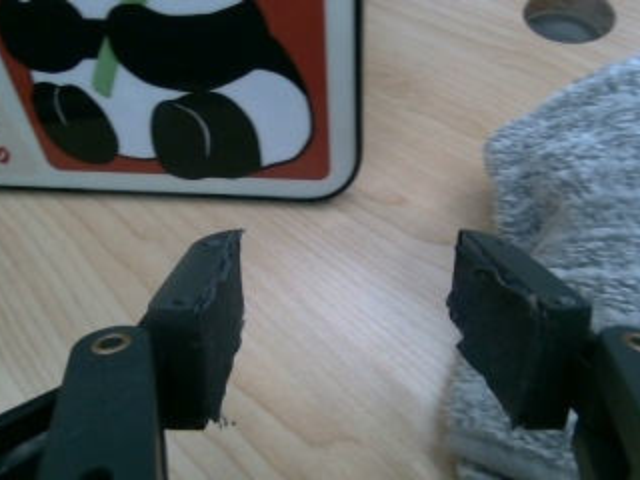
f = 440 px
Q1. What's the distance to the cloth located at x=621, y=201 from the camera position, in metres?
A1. approx. 0.126 metres

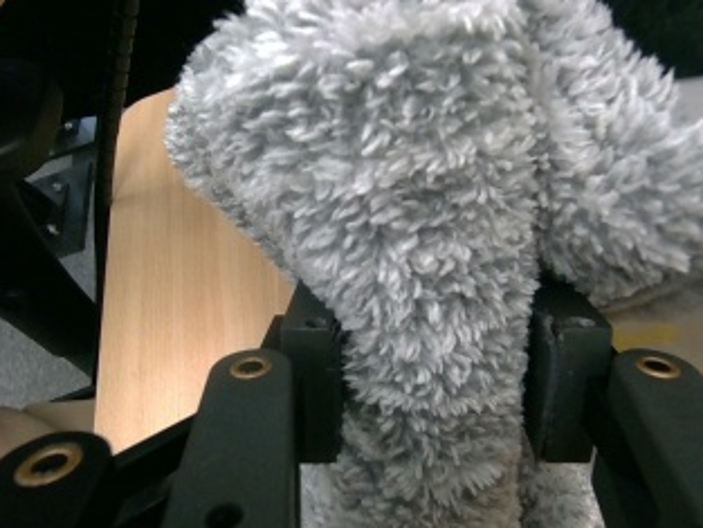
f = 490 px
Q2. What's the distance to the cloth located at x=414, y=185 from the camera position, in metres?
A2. approx. 0.073 metres

